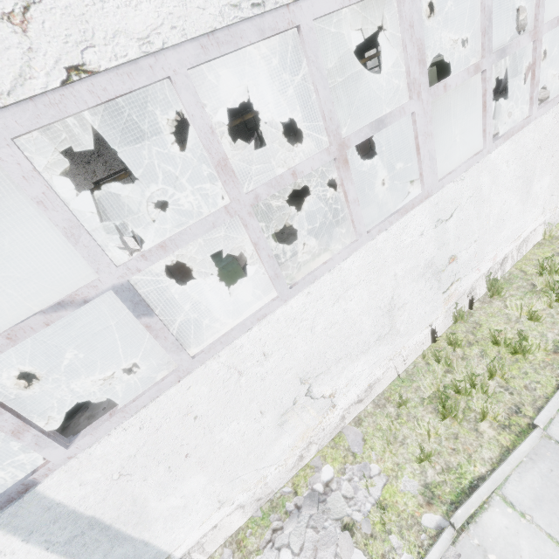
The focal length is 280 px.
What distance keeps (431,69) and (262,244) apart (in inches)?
652

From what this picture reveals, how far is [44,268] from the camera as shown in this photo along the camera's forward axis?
48.8ft

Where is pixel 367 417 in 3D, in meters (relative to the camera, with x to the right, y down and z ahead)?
(1.44, 2.26, 4.57)

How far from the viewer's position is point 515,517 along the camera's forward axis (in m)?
3.09

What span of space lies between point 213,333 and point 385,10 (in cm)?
2393

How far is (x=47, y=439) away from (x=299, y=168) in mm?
3429

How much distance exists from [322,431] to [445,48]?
3845 centimetres

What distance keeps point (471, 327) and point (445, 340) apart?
638mm

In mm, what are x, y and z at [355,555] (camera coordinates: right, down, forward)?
(908, 3286, 3322)

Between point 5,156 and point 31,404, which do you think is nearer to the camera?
point 5,156

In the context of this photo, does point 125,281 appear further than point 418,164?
No

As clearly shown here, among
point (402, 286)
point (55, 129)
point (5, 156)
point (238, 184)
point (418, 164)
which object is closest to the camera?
point (5, 156)

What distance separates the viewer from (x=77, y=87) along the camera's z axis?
6.24 ft

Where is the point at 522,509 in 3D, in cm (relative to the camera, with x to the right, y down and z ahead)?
(271, 257, 312)

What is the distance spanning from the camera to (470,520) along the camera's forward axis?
3.21m

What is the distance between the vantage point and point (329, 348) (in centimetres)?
386

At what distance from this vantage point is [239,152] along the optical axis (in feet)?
66.5

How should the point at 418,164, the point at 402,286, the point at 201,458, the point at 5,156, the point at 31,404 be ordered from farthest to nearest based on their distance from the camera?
the point at 31,404, the point at 402,286, the point at 418,164, the point at 201,458, the point at 5,156

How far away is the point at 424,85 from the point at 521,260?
15.4 ft

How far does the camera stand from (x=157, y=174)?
29.2ft

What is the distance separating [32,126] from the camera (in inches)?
72.9

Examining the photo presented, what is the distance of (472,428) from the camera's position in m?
3.91
